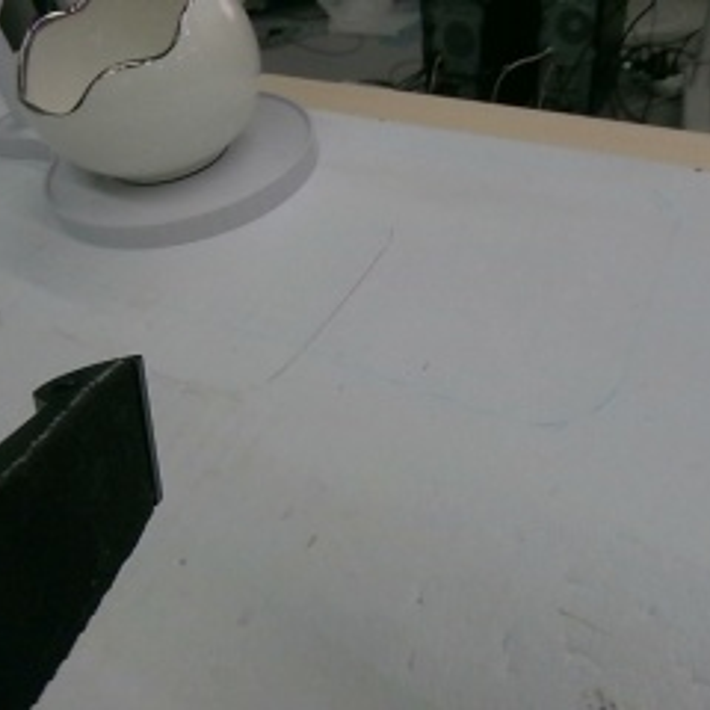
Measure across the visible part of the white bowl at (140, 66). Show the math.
Actual size ≈ 13.2 cm
Opposite edges: (19, 91), (255, 91)
Size in pixels = 255 - 19 = 236 px
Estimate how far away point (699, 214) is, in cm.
32.1
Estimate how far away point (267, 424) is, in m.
0.256
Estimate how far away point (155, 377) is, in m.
0.282
